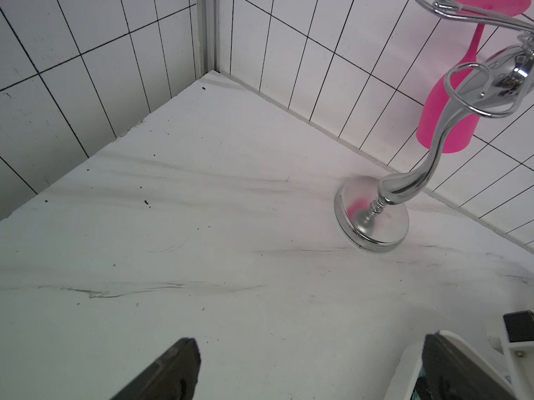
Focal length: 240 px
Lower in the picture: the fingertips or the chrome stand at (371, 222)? The fingertips.
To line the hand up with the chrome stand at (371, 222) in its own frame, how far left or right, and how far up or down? 0.121 m right, 0.116 m down.
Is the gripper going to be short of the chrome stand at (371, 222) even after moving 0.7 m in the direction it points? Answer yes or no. No.
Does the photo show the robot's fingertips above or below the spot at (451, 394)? Above.
